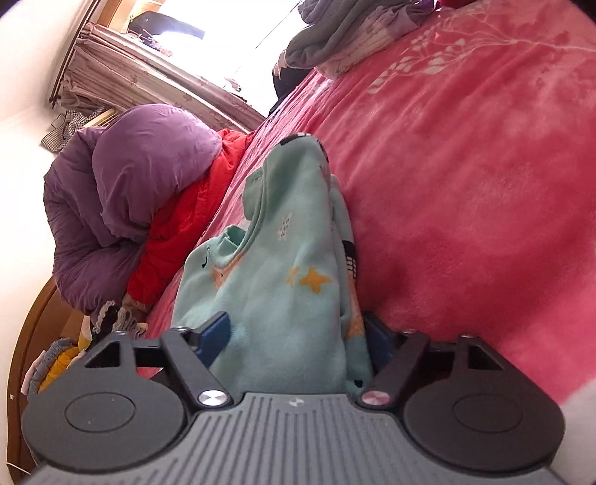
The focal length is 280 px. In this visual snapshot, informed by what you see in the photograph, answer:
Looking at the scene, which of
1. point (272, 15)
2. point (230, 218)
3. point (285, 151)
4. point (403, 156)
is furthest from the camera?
point (272, 15)

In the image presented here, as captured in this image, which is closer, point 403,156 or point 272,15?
point 403,156

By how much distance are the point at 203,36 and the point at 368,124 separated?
9.761 ft

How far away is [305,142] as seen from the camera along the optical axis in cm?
15.2

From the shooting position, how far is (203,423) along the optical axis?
1.89 inches

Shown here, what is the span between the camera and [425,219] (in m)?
0.14

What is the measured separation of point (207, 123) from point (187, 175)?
1529 mm

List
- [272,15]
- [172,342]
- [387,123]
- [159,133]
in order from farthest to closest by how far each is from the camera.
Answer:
[272,15]
[159,133]
[387,123]
[172,342]

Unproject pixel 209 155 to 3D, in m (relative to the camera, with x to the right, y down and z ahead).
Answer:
(-0.261, -0.296, 0.793)

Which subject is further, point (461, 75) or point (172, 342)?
point (461, 75)

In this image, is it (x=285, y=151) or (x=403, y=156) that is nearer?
(x=285, y=151)

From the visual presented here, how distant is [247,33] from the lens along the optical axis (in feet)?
8.35

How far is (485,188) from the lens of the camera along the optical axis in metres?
0.11

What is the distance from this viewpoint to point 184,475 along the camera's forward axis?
34 millimetres

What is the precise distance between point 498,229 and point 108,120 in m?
2.53

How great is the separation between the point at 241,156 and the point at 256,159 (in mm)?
338

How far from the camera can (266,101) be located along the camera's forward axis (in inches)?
119.68

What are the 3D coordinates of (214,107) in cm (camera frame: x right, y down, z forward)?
(-63.9, -114.6, 192.6)

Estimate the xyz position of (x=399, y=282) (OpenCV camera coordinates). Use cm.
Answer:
(5.3, 1.6, 13.1)

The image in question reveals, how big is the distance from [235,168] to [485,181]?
2.644 feet

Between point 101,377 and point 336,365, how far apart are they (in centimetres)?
8.2

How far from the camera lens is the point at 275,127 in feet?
2.23

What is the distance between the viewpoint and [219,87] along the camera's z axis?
1.89 m
